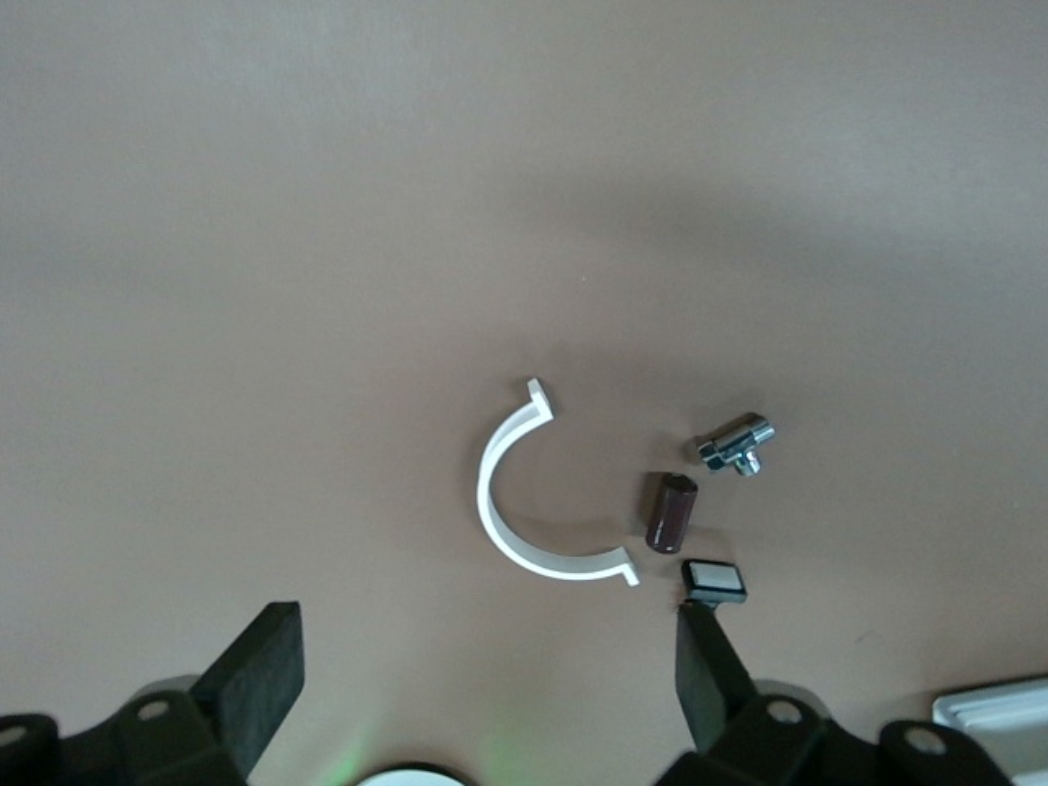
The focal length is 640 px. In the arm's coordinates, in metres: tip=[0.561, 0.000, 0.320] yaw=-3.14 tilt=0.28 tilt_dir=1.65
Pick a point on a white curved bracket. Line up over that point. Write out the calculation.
White curved bracket: pixel (536, 413)
Spot straight below the gripper: (503, 326)
Offset right in the image ≈ 0.023 m
Offset up in the image ≈ -0.063 m
Image right, in the arm's axes = (cos(yaw), sin(yaw)) = (cos(-3.14), sin(-3.14)) = (-1.000, -0.002)
Image up, in the arm's axes = (-sin(yaw), cos(yaw)) = (0.002, -1.000)
Move = offset right · image right + offset up · image up = 0.023 · (-1.000, -0.002) + (-0.063) · (0.002, -1.000) = (-0.023, 0.063) m
Target = tip + move = (0.561, 0.000) + (-0.023, 0.063) = (0.538, 0.063) m
Length of the move = √((-0.023)² + 0.063²) = 0.067 m
Lined up before the move (within 0.02 m)? 0.067 ≥ 0.02, so no
